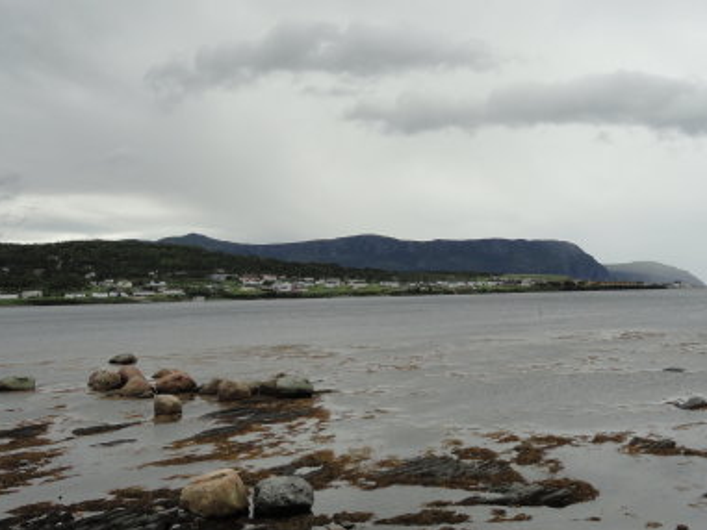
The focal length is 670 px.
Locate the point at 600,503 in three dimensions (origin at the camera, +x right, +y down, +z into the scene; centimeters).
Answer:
(644, 621, 1781)

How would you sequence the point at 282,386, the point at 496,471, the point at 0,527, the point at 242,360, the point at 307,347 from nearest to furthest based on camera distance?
1. the point at 0,527
2. the point at 496,471
3. the point at 282,386
4. the point at 242,360
5. the point at 307,347

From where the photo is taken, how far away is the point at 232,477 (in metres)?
17.7

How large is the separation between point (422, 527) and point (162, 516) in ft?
21.0

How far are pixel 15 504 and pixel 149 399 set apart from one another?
20093 millimetres

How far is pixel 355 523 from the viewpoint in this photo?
16.6 metres

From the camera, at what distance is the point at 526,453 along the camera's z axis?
2315 centimetres

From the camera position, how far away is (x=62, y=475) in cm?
2207

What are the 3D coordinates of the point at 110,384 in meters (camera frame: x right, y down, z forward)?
(-14.84, 7.34, 42.24)

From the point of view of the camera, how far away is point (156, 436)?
1111 inches

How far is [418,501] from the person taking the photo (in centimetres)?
1832

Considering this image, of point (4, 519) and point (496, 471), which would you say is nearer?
point (4, 519)

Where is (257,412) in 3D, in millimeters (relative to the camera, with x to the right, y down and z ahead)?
(-4628, 7144, 33236)

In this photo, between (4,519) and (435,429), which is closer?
(4,519)

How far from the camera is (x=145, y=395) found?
129 ft

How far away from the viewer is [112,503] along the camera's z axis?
1870 cm

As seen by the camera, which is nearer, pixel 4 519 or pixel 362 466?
pixel 4 519

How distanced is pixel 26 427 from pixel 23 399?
987cm

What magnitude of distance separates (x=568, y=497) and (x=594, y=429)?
9661mm

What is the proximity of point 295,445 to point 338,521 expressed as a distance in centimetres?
908

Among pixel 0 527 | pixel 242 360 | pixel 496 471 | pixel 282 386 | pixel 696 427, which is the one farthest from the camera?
pixel 242 360

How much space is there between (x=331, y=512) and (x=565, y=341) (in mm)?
56784

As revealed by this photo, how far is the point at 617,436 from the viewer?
1004 inches
